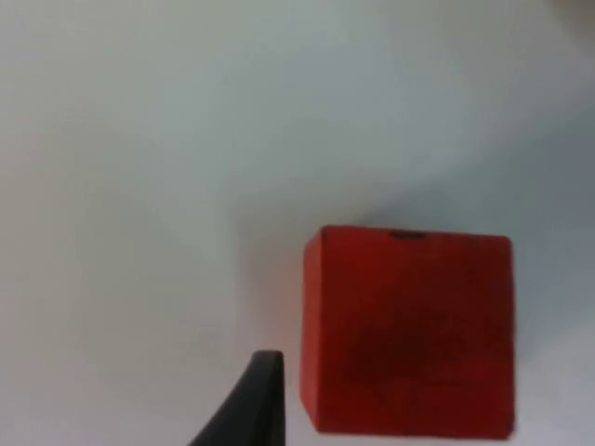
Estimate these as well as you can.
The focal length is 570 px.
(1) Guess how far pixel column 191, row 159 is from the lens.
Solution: 0.19 meters
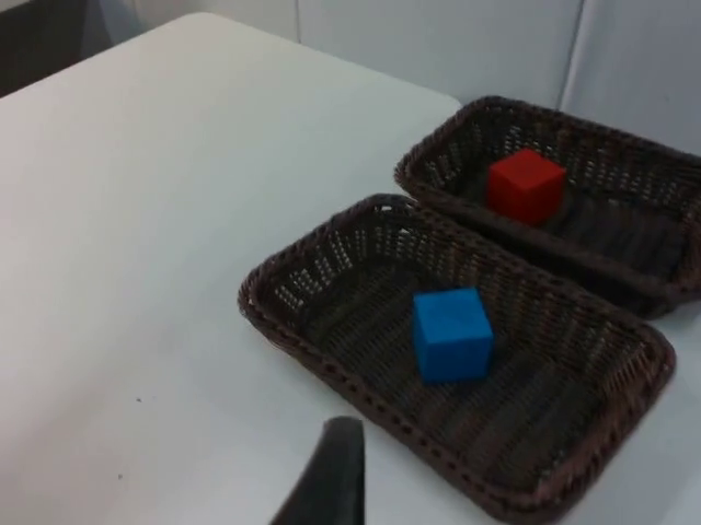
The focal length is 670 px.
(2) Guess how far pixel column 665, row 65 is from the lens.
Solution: 0.66 meters
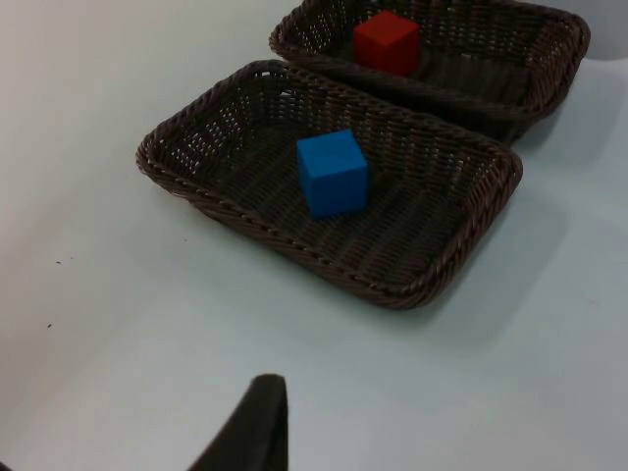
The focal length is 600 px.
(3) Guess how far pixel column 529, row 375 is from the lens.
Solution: 0.43 meters
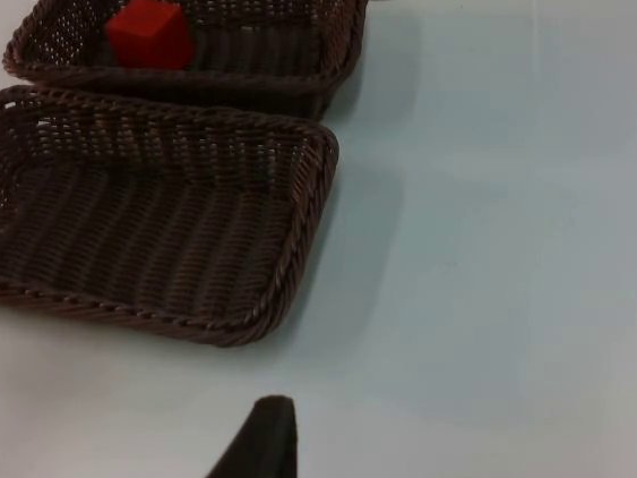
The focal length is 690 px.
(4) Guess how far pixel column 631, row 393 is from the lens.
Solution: 0.41 meters
